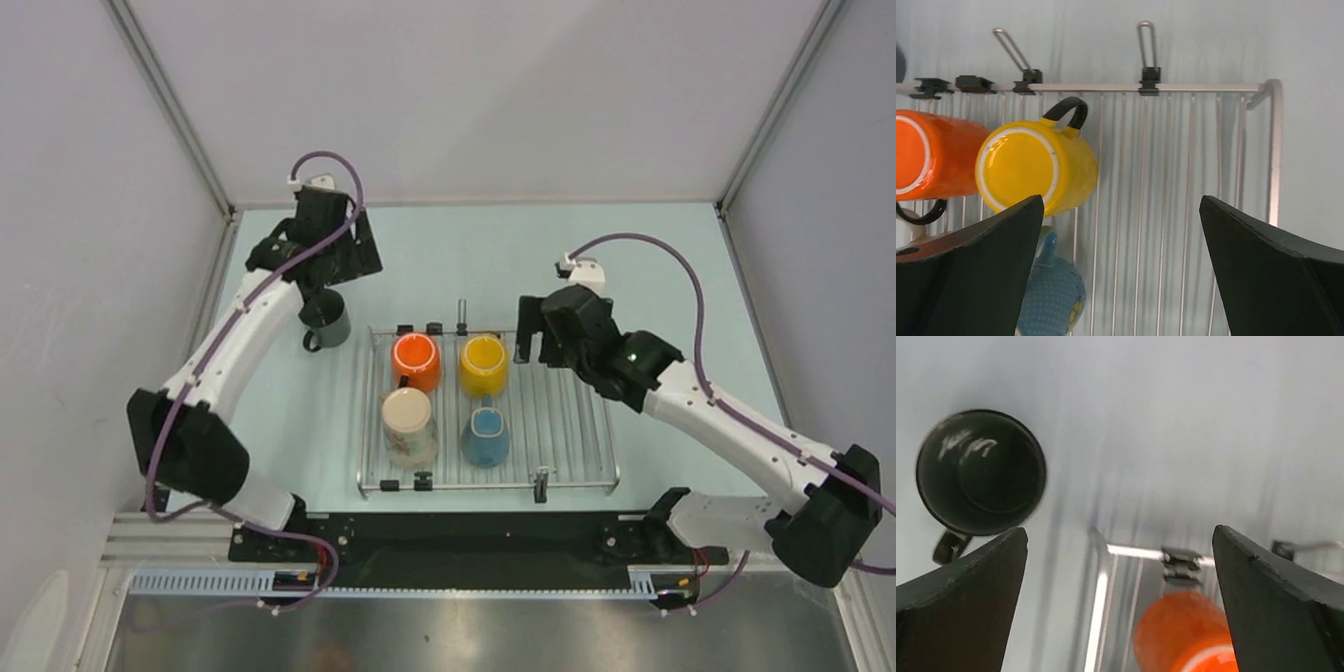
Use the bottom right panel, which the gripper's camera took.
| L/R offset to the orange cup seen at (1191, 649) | 4.8cm to the right |
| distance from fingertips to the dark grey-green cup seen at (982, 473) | 23.0cm |
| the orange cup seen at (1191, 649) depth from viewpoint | 25.1cm |
